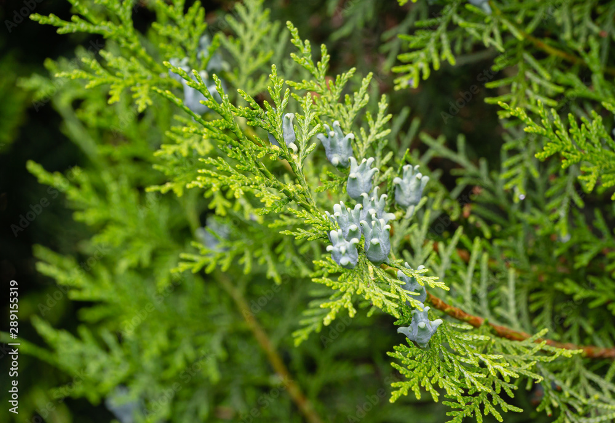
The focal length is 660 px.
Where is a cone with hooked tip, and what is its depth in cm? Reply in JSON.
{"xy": [337, 145], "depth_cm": 24.7}
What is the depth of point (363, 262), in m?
0.232
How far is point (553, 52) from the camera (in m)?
0.322
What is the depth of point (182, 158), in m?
0.297
